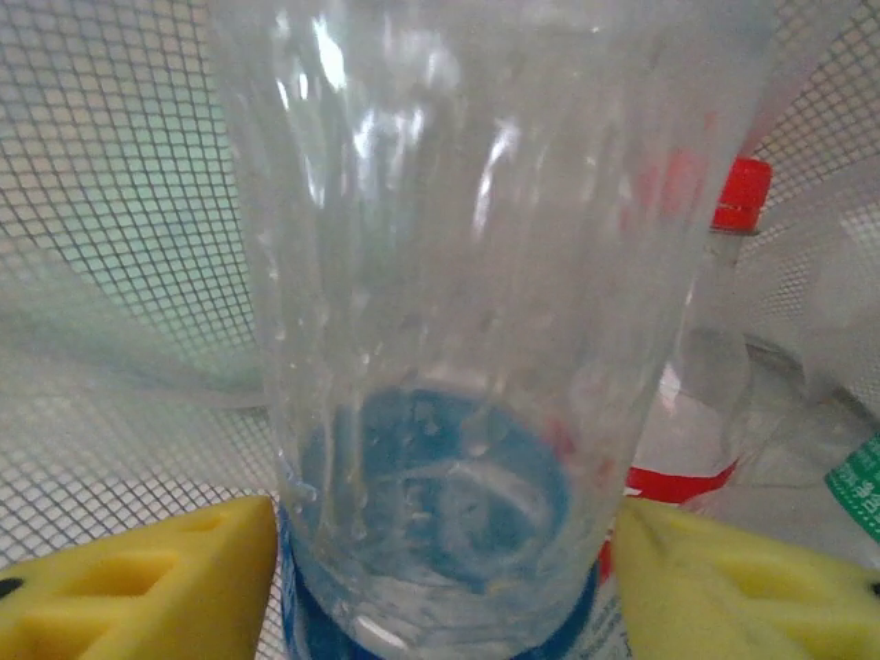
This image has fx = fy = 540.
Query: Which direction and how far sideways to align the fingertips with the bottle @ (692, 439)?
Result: 6.8 cm right
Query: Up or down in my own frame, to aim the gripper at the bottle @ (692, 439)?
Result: down
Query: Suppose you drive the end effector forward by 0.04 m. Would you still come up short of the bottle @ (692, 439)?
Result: yep
